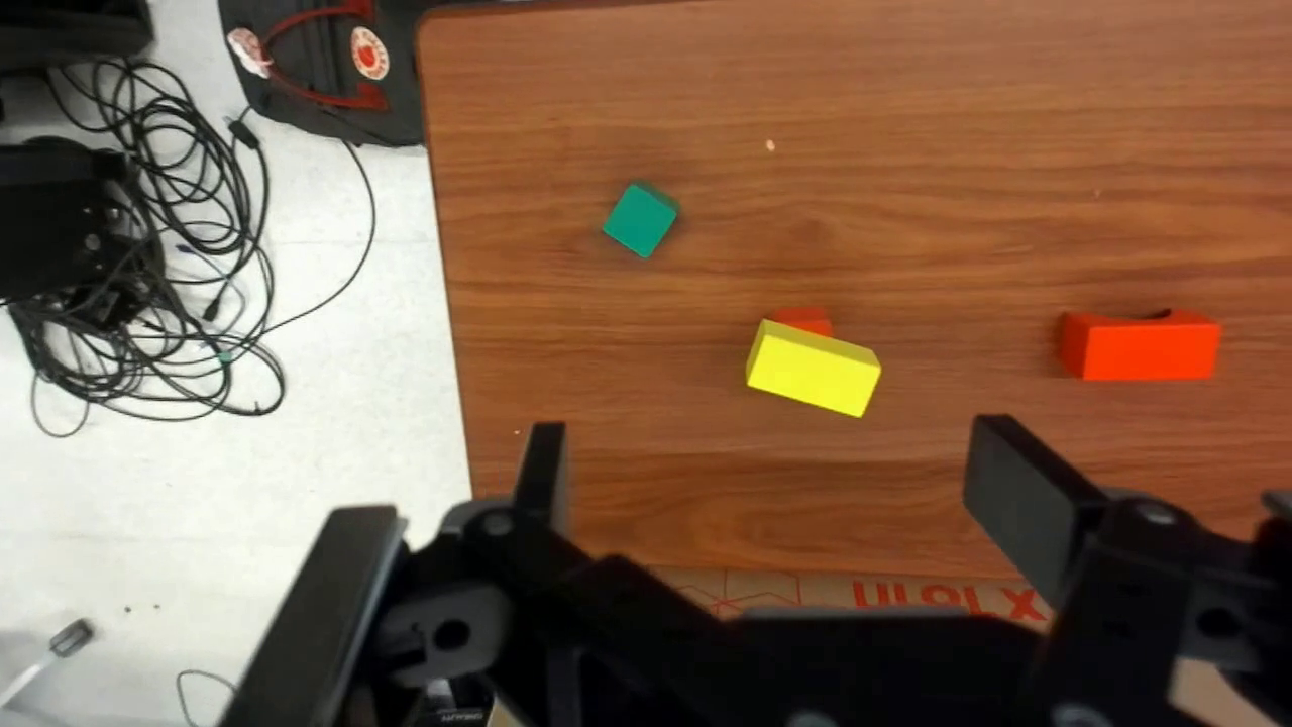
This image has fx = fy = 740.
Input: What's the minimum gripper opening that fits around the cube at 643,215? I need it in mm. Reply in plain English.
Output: My estimate is 29 mm.
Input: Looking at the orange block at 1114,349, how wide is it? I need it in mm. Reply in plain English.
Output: About 32 mm.
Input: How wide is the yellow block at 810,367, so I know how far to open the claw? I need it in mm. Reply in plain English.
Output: Approximately 35 mm.
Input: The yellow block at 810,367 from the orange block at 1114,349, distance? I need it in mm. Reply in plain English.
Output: ~159 mm
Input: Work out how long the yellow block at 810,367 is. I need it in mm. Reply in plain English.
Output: 64 mm, roughly.
